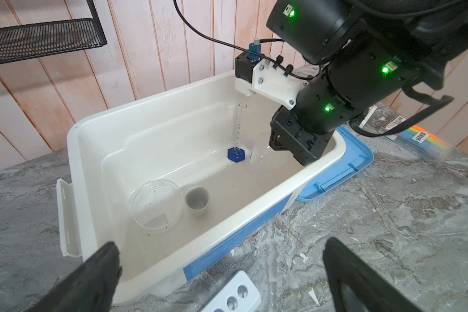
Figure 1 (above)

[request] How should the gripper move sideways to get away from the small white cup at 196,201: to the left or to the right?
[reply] right
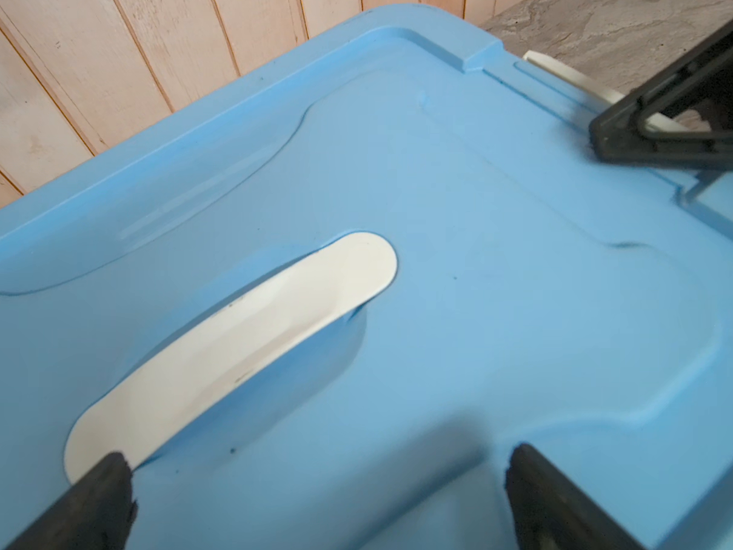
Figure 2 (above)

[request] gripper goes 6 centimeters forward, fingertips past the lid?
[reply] yes
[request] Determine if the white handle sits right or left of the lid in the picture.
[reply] left
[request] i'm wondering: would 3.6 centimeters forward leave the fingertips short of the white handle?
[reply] yes
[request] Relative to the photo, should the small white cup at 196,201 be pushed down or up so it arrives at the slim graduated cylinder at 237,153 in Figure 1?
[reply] up
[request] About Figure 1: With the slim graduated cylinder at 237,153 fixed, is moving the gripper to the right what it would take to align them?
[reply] yes
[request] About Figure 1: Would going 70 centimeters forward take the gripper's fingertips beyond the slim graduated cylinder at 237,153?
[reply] yes
